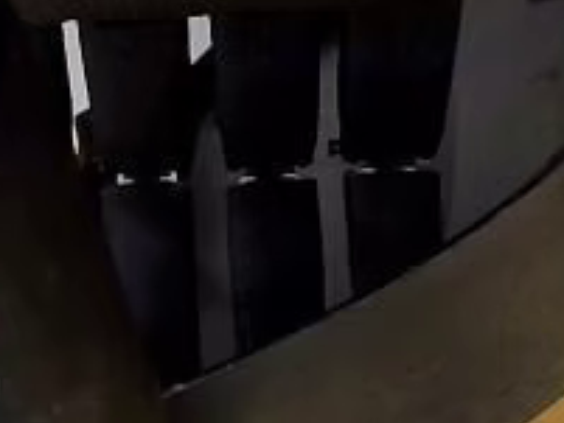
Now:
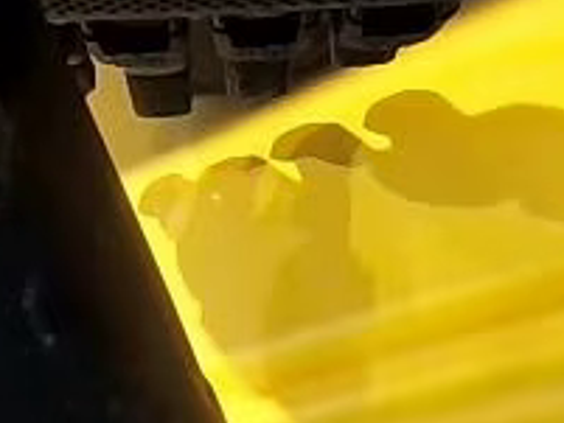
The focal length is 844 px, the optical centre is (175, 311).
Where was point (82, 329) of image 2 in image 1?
on the gripper
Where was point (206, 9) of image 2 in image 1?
on the gripper
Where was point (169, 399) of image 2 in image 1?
on the gripper
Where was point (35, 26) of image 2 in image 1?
on the gripper
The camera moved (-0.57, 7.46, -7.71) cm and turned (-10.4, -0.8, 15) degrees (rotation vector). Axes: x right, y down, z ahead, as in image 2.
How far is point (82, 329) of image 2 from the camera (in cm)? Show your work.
Match in image 1: it moves with the camera, so can't triangulate
Depth by eye ≈ 7.0 cm
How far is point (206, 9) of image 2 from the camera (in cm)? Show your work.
Match in image 1: it moves with the camera, so can't triangulate
Depth by eye ≈ 8.4 cm
